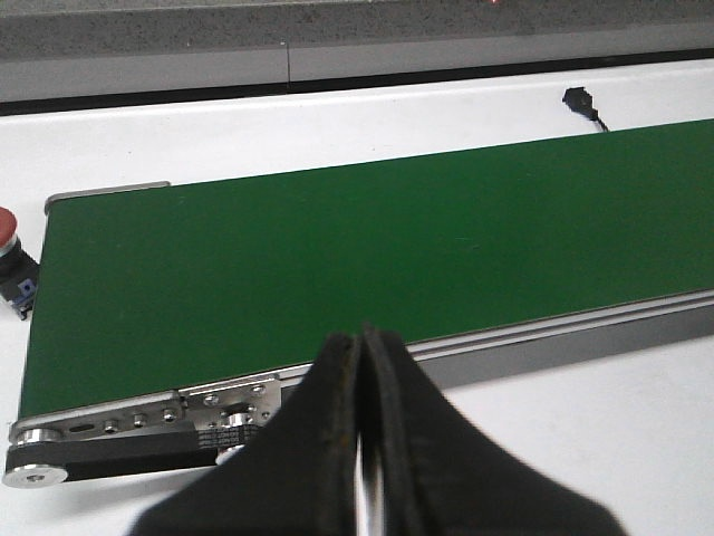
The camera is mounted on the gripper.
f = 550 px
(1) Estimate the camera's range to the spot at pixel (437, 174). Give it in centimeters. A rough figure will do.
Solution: 39 cm
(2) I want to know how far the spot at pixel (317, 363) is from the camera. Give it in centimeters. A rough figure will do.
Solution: 10 cm
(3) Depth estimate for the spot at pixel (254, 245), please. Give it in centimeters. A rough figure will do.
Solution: 35 cm
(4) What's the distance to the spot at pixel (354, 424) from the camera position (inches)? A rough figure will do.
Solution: 4 in
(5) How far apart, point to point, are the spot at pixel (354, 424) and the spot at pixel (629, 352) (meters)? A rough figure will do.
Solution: 0.35 m
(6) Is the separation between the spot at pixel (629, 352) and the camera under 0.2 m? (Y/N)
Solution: N
